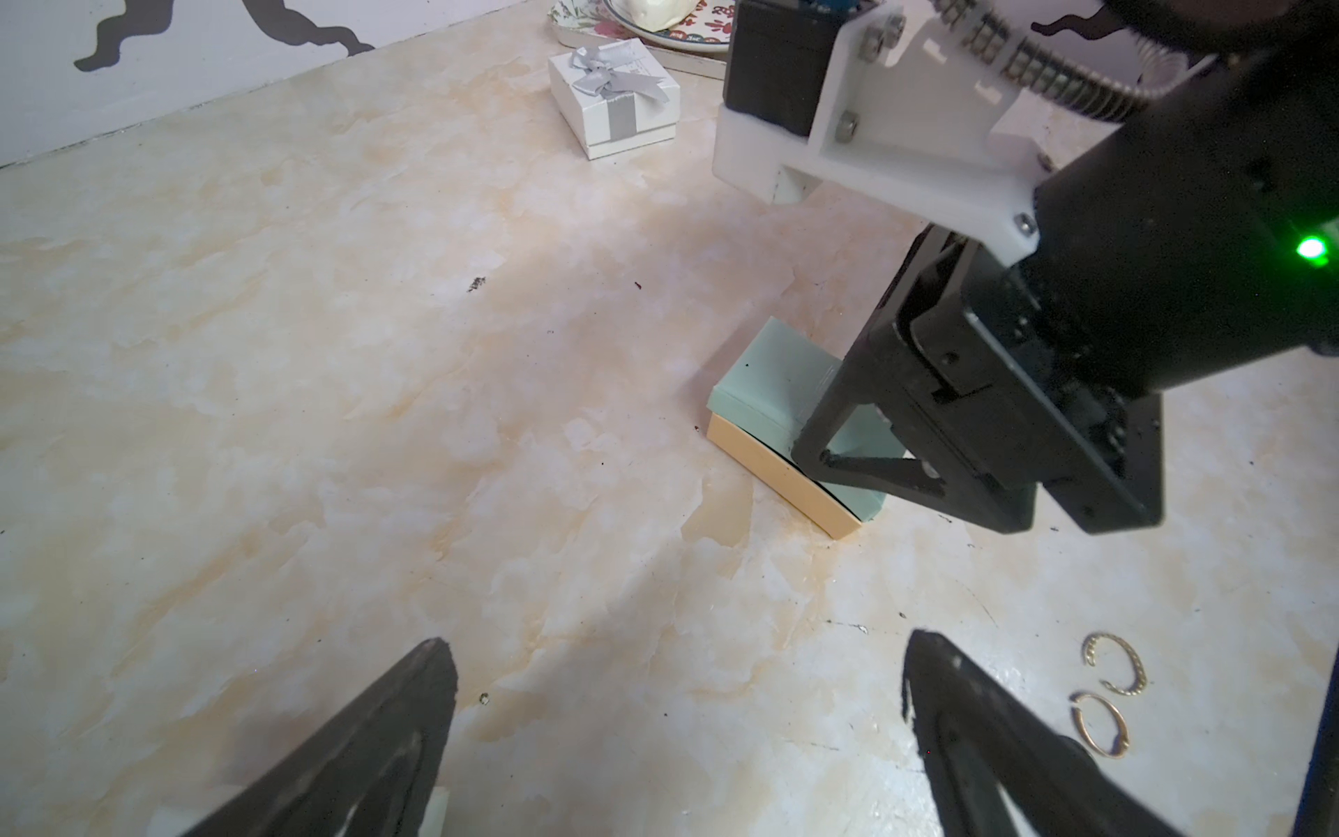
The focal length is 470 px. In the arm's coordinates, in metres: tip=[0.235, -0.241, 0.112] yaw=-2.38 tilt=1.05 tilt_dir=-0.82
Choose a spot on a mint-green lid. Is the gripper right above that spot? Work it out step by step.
Mint-green lid: at (778, 381)
Where the gripper would land: (667, 695)
Gap right in the image ≈ 0.046 m
Gap up in the image ≈ 0.106 m
Image right, in the arm's axes = (cos(yaw), sin(yaw)) = (cos(-2.38), sin(-2.38)) = (-0.724, -0.690)
Image up, in the arm's axes = (-sin(yaw), cos(yaw)) = (0.690, -0.724)
Move = gap right × image right + gap up × image up = 0.046 × (-0.724, -0.690) + 0.106 × (0.690, -0.724) = (0.040, -0.108) m
New position = tip + move = (0.235, -0.241) + (0.040, -0.108) = (0.275, -0.349) m
Length of the move = √(0.040² + (-0.108)²) = 0.115 m
Lined up (within 0.02 m)? 0.115 ≥ 0.02, so no
